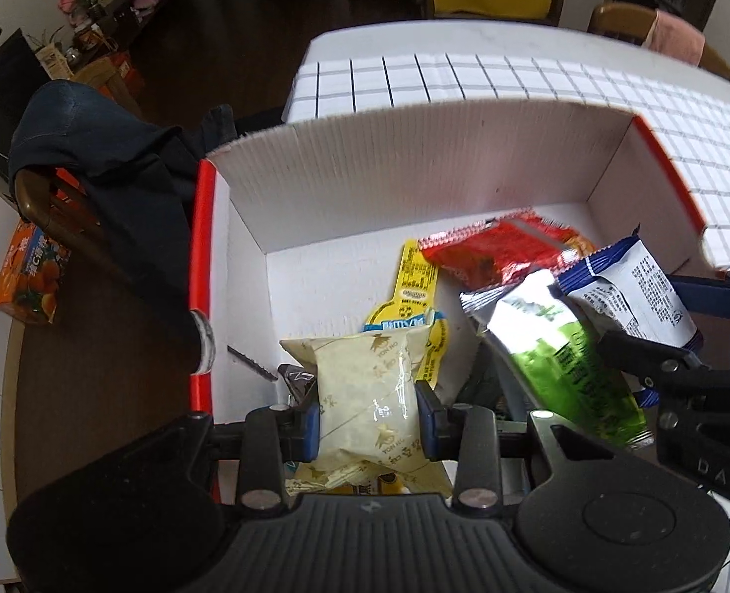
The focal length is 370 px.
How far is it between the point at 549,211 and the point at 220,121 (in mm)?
727

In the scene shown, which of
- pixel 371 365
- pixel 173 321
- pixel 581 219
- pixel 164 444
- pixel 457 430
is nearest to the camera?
pixel 164 444

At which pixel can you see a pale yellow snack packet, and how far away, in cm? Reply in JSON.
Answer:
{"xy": [369, 393], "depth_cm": 12.1}

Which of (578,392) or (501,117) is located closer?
(578,392)

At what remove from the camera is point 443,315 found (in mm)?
243

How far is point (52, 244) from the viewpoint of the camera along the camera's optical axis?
112.7 cm

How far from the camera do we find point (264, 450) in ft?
0.253

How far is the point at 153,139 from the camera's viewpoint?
548 mm

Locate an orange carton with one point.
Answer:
[30,279]

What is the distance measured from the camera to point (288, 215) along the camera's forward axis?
24.3 cm

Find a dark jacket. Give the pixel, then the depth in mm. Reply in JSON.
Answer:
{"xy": [106, 160], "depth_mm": 480}

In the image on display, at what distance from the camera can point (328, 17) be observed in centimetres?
175.9

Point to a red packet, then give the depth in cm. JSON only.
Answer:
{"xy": [498, 249], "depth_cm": 20.5}

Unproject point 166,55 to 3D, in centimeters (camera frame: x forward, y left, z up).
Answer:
(182.7, 132.7, 160.7)

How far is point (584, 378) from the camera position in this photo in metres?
0.151

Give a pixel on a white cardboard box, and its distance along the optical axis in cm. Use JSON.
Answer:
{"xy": [424, 155], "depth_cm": 21.4}

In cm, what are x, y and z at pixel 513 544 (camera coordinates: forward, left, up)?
(4.7, -2.4, -4.0)

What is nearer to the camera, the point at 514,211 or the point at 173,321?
the point at 514,211

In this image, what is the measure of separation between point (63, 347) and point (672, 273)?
1634 millimetres

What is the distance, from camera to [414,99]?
1.107 ft

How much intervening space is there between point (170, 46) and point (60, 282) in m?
1.818

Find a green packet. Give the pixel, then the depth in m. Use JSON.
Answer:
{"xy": [563, 353], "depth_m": 0.155}

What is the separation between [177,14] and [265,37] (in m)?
1.478
